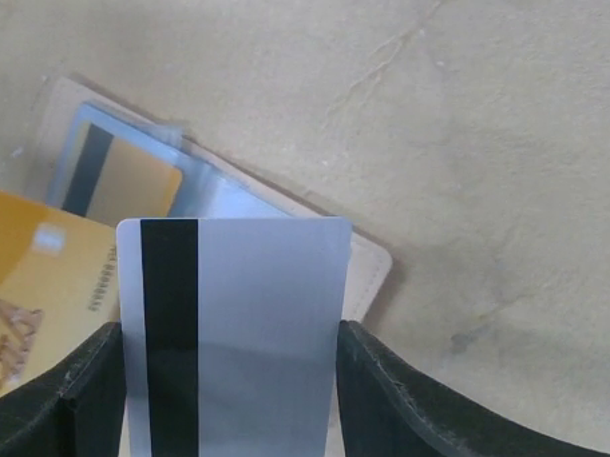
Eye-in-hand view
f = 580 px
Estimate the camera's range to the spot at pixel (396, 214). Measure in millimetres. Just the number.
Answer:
205
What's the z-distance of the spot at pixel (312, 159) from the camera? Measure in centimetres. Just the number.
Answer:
21
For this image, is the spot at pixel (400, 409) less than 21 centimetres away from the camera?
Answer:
Yep
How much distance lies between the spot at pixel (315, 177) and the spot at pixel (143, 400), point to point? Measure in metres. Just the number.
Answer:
0.10
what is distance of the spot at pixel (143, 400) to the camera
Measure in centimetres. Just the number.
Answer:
14
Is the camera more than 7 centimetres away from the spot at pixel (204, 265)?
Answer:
Yep
